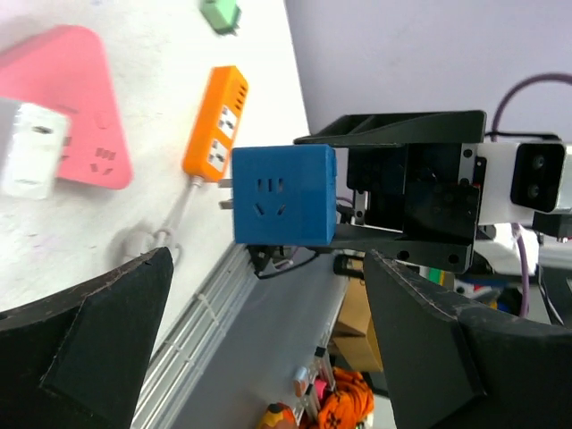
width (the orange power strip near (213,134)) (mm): 56
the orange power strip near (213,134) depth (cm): 44.0
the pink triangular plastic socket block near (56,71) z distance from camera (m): 0.252
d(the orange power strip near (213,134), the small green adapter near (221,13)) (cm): 15.6
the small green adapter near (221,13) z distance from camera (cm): 44.3
